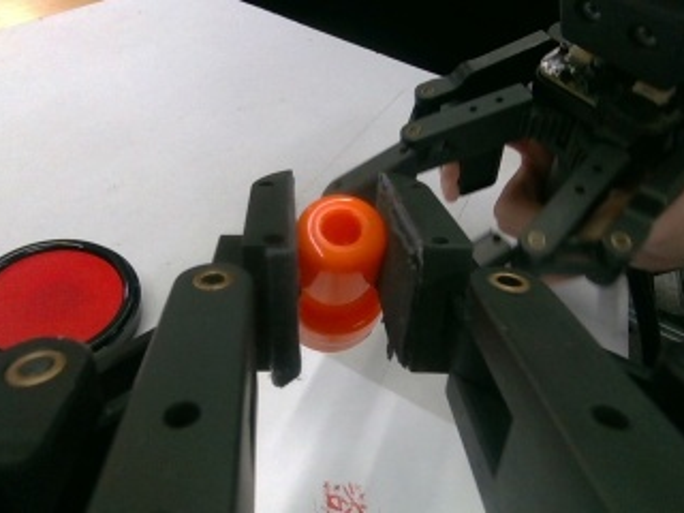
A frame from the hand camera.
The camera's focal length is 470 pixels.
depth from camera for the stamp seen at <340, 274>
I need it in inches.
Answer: 3.8 in
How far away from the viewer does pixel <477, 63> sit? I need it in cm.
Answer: 19.0 cm
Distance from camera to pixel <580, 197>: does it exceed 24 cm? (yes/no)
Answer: no
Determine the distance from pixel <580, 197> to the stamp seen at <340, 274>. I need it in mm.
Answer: 93 mm
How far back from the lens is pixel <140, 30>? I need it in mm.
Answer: 398 mm
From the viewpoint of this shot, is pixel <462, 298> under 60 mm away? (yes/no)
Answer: no
